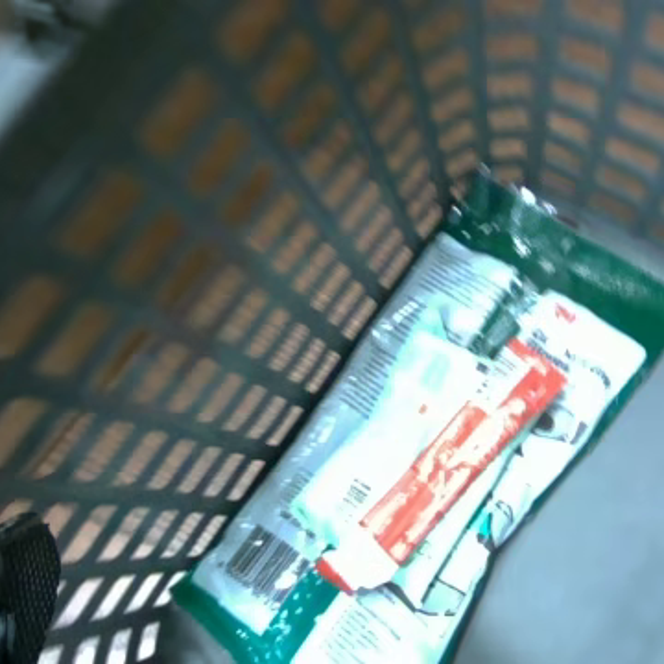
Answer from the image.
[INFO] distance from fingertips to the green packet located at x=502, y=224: 27.2 cm
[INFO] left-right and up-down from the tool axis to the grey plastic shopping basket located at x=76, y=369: Left: 9.5 cm; down: 2.4 cm
